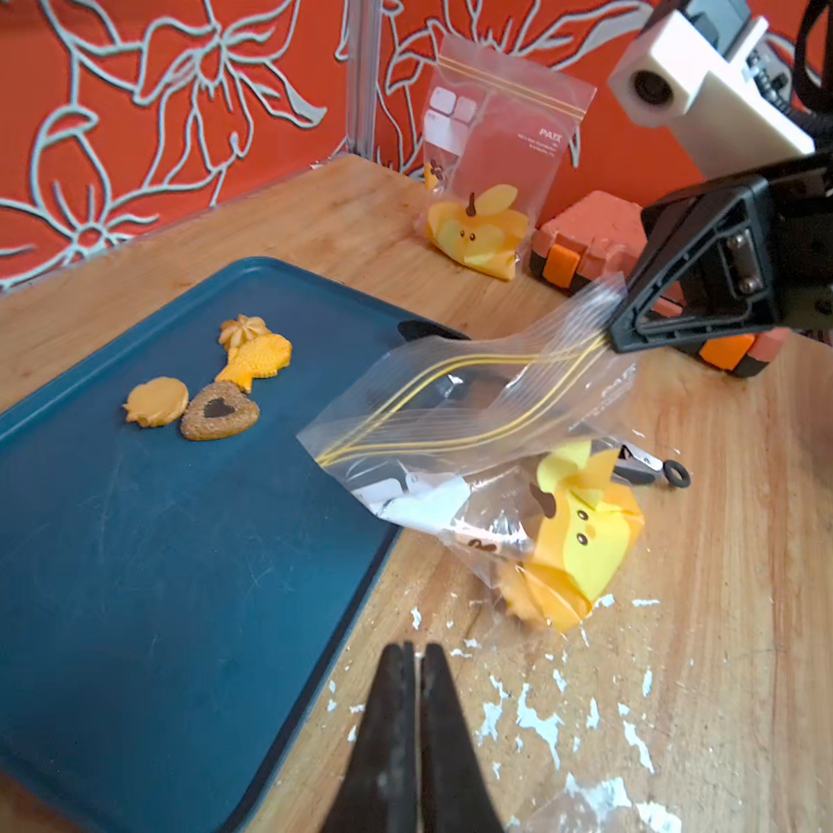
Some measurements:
Would the horizontal pixel coordinate of the centre be smaller than that of the blue tray seen at x=103, y=588? Format: JSON
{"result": "no"}

Would it be wrong to say the gripper is to the left of the brown heart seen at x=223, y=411 in the wrist camera image? Format: JSON
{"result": "yes"}

From the camera's view, which side of the gripper, left or right, is the same side the brown heart is on? Format: JSON
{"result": "left"}

